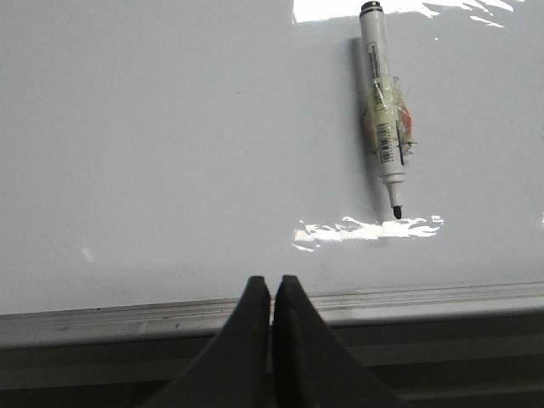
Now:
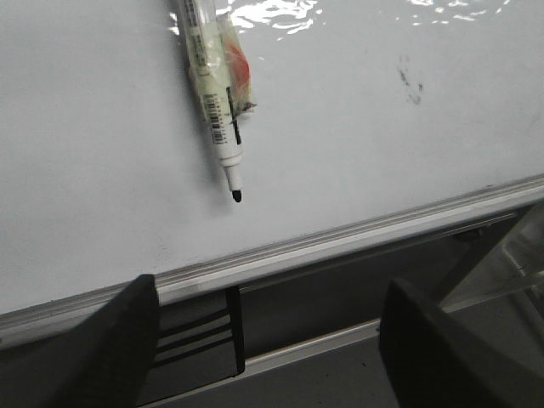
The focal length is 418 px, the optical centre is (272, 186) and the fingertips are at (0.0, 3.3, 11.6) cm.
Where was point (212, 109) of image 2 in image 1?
[383, 135]
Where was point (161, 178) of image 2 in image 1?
[330, 202]
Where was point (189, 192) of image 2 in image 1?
[352, 219]
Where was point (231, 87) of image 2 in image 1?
[399, 123]
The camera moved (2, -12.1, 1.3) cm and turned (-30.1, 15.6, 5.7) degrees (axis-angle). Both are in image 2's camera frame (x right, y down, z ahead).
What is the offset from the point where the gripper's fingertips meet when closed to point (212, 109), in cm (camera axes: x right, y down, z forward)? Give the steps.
Same point in image 1: (383, 135)
Lens distortion: small
With the camera's turn undone = (383, 135) rotated by (30.1, -15.6, -5.7) degrees = (257, -131)
Shift in y = -131 − 109 = -240 px
Pixels from centre = -131 − 186 = -317 px
Depth = (focal length × move down − pixels from centre × move ahead) / shift = (418 × (-12.1) − (-317) × 1.3) / (-240) = (-5057.8 − (-412.1)) / (-240) = -4645.7 / (-240) = 19.4 cm
Right of the camera = (x − centre x) × depth / focal length = (212 − 272) × 19.4 / 418 = -2.8 cm
Down from the camera = (y − centre y) × depth / focal length = (109 − 186) × 19.4 / 418 = -3.6 cm
From the fingertips = (right, down, depth) − fingertips = (-2.8, -3.6, 19.4) − (0.0, 3.3, 11.6) = (-2.8, -6.9, 7.8) cm
Between the fingers? no
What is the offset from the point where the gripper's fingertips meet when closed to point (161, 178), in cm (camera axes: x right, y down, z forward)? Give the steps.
Same point in image 1: (330, 202)
Lens distortion: small
With the camera's turn undone = (330, 202) rotated by (30.1, -15.6, -5.7) degrees = (202, -37)
Shift in y = -37 − 178 = -215 px
Pixels from centre = -37 − 186 = -223 px
Depth = (focal length × move down − pixels from centre × move ahead) / shift = (418 × (-12.1) − (-223) × 1.3) / (-215) = (-5057.8 − (-289.9)) / (-215) = -4767.9 / (-215) = 22.2 cm
Right of the camera = (x − centre x) × depth / focal length = (161 − 272) × 22.2 / 418 = -5.9 cm
Down from the camera = (y − centre y) × depth / focal length = (178 − 186) × 22.2 / 418 = -0.4 cm
From the fingertips = (right, down, depth) − fingertips = (-5.9, -0.4, 22.2) − (0.0, 3.3, 11.6) = (-5.9, -3.7, 10.6) cm
Between the fingers? no
